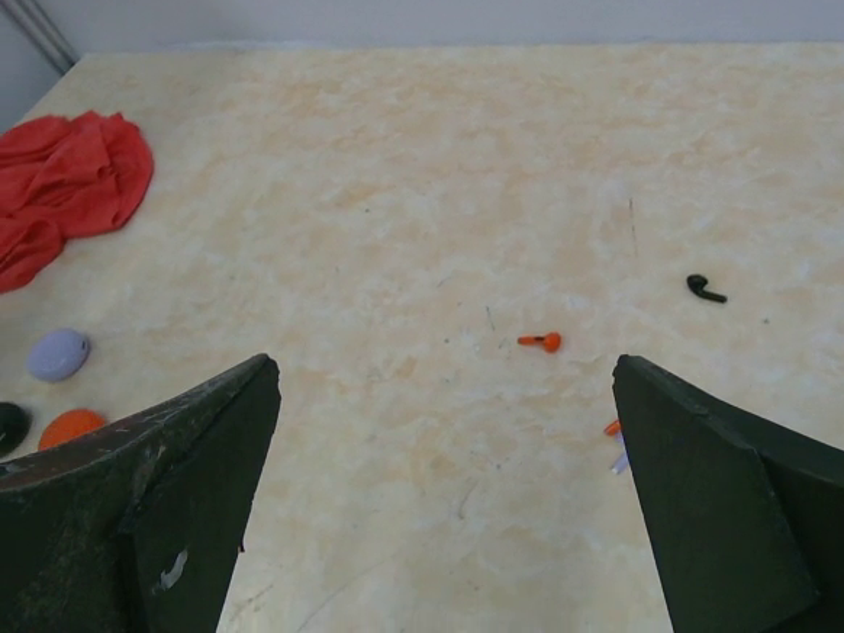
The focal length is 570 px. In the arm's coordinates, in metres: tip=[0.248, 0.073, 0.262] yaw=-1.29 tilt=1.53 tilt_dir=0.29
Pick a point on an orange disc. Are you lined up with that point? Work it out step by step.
Orange disc: pixel (81, 421)
Spot straight below the gripper: (529, 569)
Gap right in the image ≈ -0.346 m
Gap up in the image ≈ 0.113 m
Image right, in the arm's axes = (cos(yaw), sin(yaw)) = (cos(-1.29), sin(-1.29)) = (0.277, -0.961)
Image up, in the arm's axes = (-sin(yaw), cos(yaw)) = (0.961, 0.277)
Move = gap right × image right + gap up × image up = -0.346 × (0.277, -0.961) + 0.113 × (0.961, 0.277) = (0.013, 0.364) m
Goal = tip + move = (0.248, 0.073) + (0.013, 0.364) = (0.261, 0.437) m
Distance to move = √(0.013² + 0.364²) = 0.364 m
Lined up (within 0.02 m)? 0.364 ≥ 0.02, so no
